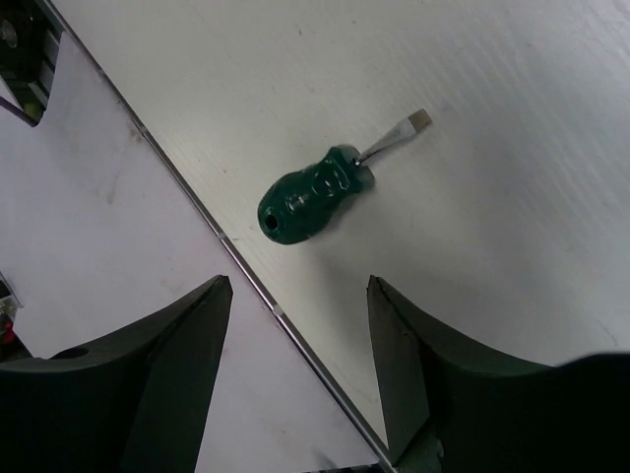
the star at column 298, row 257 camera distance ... No star in this image
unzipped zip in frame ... No
screwdriver pixel ... column 310, row 195
